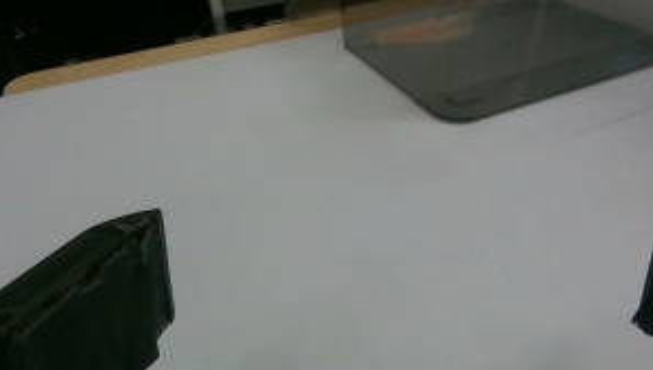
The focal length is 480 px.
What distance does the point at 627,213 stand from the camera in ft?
0.718

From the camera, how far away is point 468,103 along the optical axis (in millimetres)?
287

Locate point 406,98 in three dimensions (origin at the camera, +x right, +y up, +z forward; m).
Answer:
(0.054, 0.058, 0.324)

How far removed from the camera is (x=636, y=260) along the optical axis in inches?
7.70

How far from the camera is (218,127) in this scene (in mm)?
313

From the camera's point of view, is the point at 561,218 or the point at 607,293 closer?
the point at 607,293

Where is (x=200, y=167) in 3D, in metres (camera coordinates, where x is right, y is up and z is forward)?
(-0.071, 0.010, 0.279)

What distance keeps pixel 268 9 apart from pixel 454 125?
5.252 feet

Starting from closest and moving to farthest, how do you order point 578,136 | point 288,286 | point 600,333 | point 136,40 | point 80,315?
1. point 80,315
2. point 600,333
3. point 288,286
4. point 578,136
5. point 136,40

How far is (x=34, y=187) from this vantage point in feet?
0.908

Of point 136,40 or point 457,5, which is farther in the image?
point 136,40

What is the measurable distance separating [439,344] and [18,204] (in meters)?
0.228

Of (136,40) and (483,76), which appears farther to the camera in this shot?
(136,40)

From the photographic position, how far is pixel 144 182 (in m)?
0.272

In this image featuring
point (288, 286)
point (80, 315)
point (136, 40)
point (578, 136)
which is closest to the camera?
point (80, 315)

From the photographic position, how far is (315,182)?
0.259 m

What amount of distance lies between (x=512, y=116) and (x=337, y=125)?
0.361ft

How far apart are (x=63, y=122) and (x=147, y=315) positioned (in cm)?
29.9

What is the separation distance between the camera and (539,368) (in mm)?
161

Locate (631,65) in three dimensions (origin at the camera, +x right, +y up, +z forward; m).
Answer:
(0.214, 0.084, 0.325)

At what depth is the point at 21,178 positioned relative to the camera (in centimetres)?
28.4

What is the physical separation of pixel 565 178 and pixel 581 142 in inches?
1.51

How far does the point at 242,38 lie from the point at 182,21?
132.5cm
